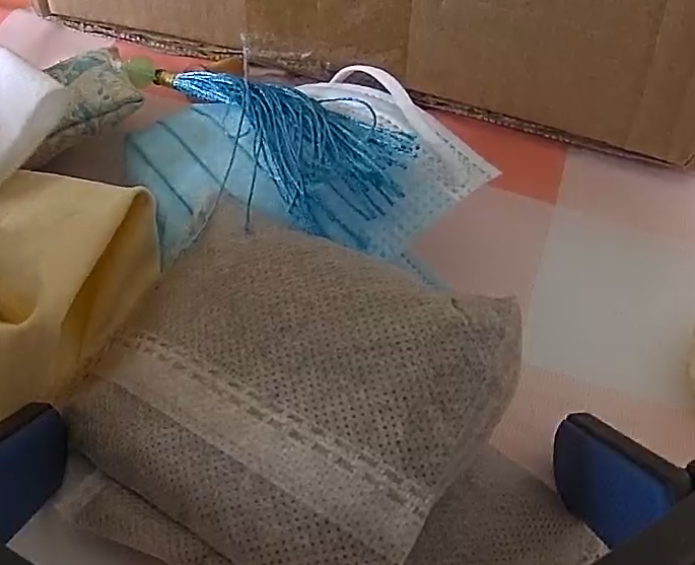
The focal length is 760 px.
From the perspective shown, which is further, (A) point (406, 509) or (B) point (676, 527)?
(A) point (406, 509)

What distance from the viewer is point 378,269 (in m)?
0.144

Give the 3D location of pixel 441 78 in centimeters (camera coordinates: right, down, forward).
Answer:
(2.9, -6.3, 22.6)

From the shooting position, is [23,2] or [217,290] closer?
[217,290]

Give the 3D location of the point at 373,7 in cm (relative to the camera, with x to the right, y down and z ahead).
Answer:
(0.8, -8.3, 21.7)

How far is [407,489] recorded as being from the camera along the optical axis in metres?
0.116

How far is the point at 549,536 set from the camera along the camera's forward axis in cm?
13.5

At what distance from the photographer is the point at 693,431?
0.159 meters

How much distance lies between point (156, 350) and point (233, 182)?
0.053 meters

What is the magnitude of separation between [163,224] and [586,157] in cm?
13.2

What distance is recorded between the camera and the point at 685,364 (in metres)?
0.172

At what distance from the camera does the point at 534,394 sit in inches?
6.54

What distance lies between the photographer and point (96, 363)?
142mm

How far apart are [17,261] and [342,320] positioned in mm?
72

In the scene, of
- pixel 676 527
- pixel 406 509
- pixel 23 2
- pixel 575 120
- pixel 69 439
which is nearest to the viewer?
pixel 676 527

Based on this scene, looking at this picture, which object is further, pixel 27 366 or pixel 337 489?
pixel 27 366

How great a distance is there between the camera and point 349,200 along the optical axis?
6.72 inches

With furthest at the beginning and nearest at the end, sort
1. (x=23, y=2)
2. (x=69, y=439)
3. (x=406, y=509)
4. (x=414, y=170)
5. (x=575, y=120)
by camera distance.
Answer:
(x=23, y=2)
(x=575, y=120)
(x=414, y=170)
(x=69, y=439)
(x=406, y=509)

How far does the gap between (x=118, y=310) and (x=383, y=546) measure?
73 mm

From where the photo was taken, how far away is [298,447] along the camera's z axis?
118mm

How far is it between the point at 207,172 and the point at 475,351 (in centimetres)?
8.1

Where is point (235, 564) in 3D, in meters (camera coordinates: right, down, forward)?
(-0.018, 0.047, 0.118)
